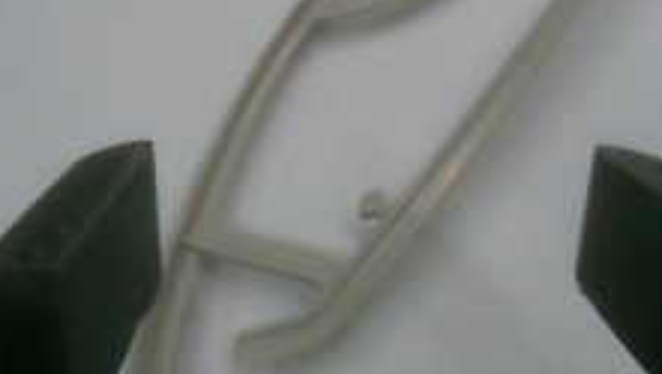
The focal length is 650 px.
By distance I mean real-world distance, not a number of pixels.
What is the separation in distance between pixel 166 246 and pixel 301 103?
73 mm

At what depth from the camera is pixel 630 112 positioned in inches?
8.96

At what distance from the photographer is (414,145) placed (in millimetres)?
231

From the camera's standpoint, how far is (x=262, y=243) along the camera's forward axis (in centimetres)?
21.2

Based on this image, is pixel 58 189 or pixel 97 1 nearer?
pixel 58 189

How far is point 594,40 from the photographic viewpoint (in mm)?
245

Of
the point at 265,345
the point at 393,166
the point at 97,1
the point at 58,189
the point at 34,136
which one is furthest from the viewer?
the point at 97,1

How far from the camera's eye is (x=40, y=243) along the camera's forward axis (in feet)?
0.23

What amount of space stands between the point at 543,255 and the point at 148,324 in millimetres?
122

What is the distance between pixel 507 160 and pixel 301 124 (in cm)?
7.5

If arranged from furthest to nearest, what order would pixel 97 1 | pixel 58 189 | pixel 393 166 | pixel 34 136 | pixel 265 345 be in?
pixel 97 1 > pixel 34 136 > pixel 393 166 > pixel 265 345 > pixel 58 189

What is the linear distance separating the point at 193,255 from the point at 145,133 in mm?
64

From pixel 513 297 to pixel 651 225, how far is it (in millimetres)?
119

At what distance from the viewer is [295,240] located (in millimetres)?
218

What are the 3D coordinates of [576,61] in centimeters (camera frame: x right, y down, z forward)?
(9.1, -4.7, 24.1)

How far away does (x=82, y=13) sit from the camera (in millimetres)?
287

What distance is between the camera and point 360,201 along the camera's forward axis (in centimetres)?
21.6

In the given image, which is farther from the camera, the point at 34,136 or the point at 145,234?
the point at 34,136

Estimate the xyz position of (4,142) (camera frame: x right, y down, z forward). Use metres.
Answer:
(-0.131, -0.018, 0.255)

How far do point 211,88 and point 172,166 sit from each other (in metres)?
0.04

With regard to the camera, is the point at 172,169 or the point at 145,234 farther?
the point at 172,169

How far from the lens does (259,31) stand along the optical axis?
0.27m

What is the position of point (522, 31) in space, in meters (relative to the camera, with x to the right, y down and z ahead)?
(0.074, -0.061, 0.252)
